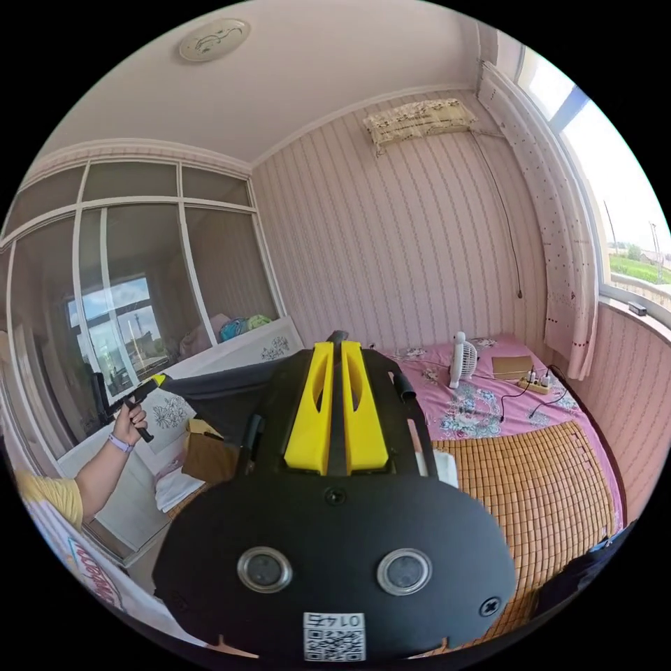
### Point 263,206 — depth? I need it in metres. Digits only.
1.91

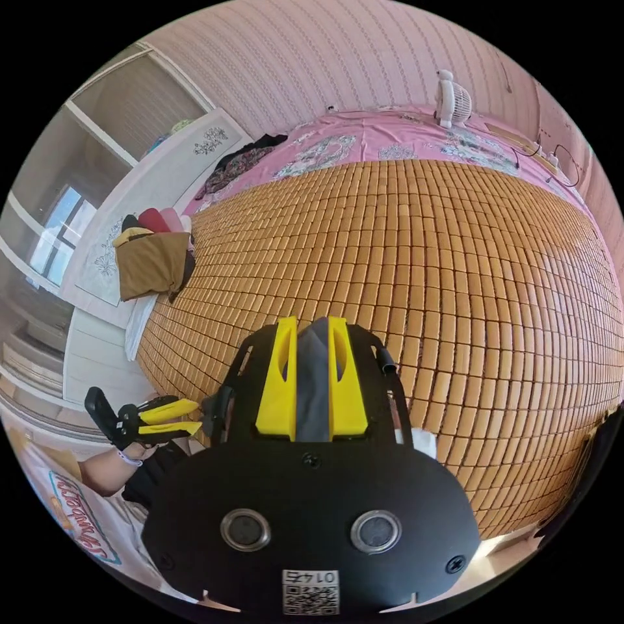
### Point 215,368 — depth? I need it in metres. Digits only.
0.35

